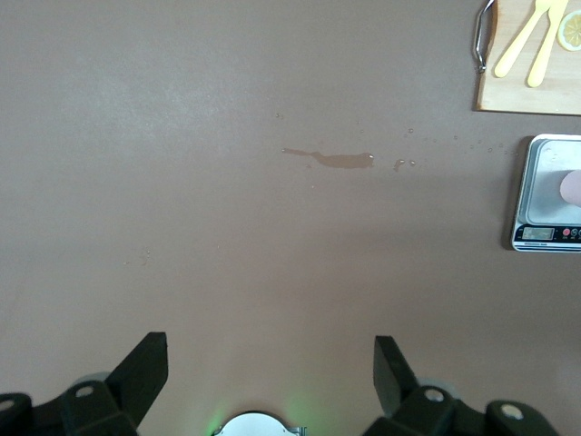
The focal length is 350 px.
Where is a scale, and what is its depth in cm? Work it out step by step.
Pixel: (547, 222)
Opposite edges: (546, 134), (546, 251)
Apparent size = 251 − 134 = 117 px
True size ≈ 20.6 cm
Depth = focal length × true size / apparent size = 350 × 20.6 / 117 = 61.6 cm
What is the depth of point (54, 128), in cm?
57.8
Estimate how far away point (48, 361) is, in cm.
67.9
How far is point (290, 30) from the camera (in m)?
0.55
